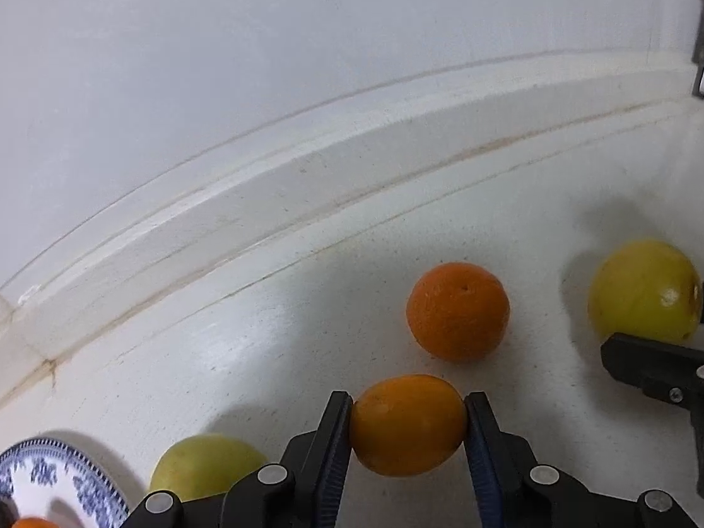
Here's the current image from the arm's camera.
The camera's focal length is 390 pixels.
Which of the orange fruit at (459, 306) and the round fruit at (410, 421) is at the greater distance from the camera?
The orange fruit
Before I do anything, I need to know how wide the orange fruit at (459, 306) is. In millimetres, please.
38mm
